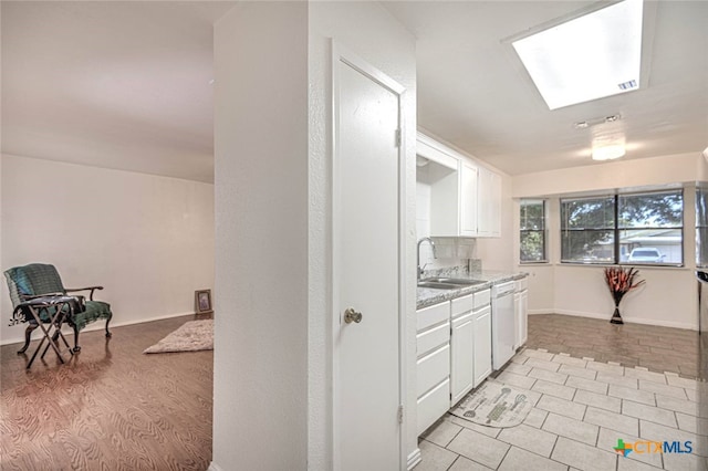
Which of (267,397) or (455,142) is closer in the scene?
(267,397)

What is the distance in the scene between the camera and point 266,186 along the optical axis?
144 centimetres

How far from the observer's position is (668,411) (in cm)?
242

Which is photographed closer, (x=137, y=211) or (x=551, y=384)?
(x=551, y=384)

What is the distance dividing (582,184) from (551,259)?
1.47 metres

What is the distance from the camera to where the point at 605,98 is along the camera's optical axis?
8.64 feet

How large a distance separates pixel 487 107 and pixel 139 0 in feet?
8.24

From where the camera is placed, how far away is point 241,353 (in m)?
1.55

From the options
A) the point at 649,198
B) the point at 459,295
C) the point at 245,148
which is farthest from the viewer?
the point at 649,198

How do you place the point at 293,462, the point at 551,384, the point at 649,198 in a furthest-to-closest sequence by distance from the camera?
the point at 649,198
the point at 551,384
the point at 293,462

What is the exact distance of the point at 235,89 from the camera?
162 cm

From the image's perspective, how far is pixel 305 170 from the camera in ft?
4.18

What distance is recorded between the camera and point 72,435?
214 cm

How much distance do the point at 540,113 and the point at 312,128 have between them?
2.57 metres

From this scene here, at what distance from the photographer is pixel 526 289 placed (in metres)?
3.84

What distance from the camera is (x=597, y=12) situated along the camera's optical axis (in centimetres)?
174

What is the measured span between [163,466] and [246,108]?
6.61ft

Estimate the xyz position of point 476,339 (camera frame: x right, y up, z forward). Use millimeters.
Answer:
(996, -852, 2670)

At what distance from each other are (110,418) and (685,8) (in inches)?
167

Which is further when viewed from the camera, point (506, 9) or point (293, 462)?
point (506, 9)

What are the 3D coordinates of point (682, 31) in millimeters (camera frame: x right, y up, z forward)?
(1803, 1122, 1801)

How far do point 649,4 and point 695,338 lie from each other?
458cm

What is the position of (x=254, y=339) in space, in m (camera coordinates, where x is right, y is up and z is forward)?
(-0.45, -0.47, 1.48)
